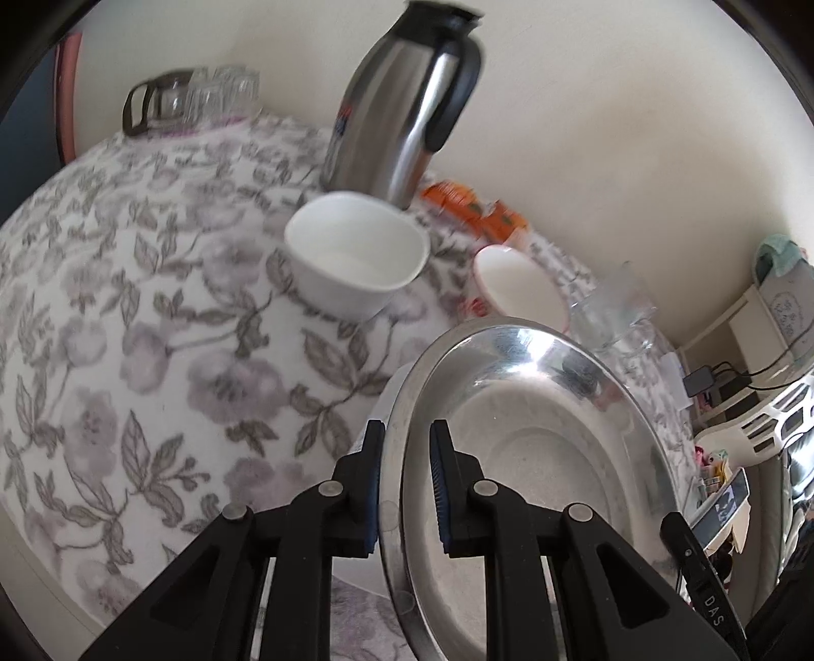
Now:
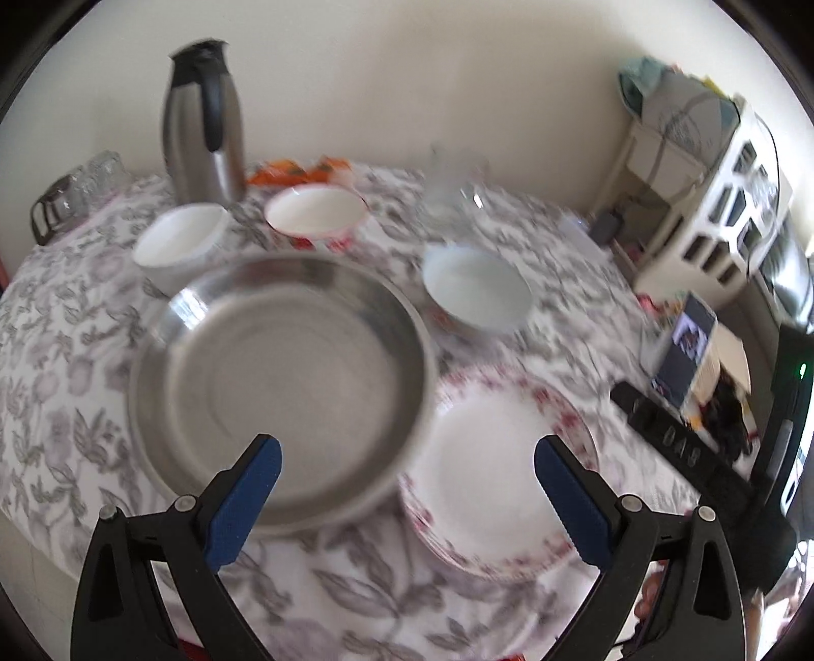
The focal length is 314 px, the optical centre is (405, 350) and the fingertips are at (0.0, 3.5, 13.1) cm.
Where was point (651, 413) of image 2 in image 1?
[707, 581]
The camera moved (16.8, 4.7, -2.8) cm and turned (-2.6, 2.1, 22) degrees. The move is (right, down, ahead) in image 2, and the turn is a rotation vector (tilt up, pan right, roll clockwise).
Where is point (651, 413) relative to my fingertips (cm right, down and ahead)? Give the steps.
In image 1: (707, 581)
Lens distortion: too large to triangulate
Depth by eye ≈ 11.5 cm
Right of the camera ≈ 11.9 cm
Down from the camera ≈ 3.1 cm
Offset = (right, down, depth) − fingertips = (11.9, 3.1, 11.5) − (0.0, 3.5, 13.1) = (11.9, -0.4, -1.6) cm
Between the fingers? no
